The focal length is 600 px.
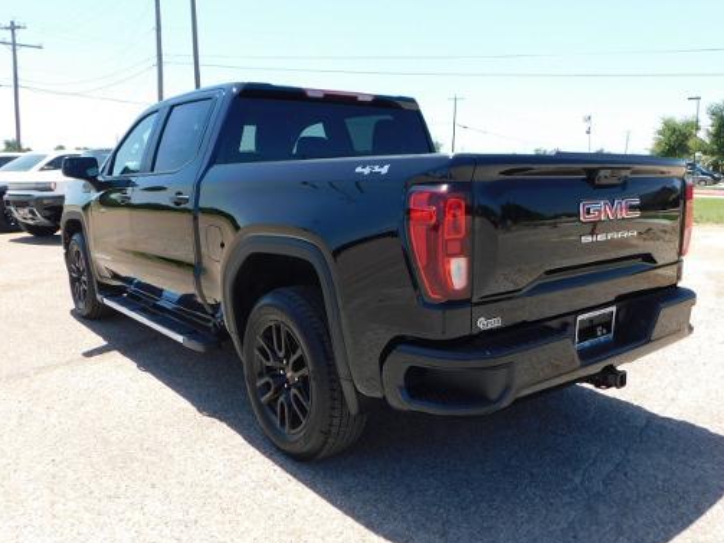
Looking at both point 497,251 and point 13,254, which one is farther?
point 13,254

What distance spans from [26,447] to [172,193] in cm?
163

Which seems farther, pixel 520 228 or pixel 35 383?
pixel 35 383

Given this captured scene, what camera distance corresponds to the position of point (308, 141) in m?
3.96

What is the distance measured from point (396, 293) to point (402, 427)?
1.43 meters

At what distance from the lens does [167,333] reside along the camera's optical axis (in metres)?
3.88

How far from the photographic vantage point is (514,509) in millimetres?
2617

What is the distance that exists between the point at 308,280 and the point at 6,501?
5.44 ft

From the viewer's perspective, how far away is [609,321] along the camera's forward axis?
2.79m

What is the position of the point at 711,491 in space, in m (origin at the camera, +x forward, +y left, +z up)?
(2.68, -1.60, -1.01)

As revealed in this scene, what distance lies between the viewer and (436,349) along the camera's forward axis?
7.35 feet

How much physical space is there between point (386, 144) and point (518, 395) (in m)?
2.48

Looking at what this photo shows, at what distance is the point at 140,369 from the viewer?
4572 mm

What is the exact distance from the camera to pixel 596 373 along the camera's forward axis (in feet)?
9.05

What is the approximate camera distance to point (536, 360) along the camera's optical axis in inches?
90.9

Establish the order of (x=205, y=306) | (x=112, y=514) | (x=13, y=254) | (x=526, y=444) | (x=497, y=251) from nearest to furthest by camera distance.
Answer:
(x=497, y=251) < (x=112, y=514) < (x=526, y=444) < (x=205, y=306) < (x=13, y=254)

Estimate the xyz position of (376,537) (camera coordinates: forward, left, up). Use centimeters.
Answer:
(247, -6, -108)

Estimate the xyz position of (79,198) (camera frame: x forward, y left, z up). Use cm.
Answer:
(560, 255, 67)

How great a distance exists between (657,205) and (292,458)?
7.35 feet

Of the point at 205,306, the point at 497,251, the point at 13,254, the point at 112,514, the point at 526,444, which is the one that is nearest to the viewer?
the point at 497,251

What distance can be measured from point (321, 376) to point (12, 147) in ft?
218

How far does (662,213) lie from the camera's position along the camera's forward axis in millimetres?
2973

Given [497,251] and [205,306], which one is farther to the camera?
[205,306]
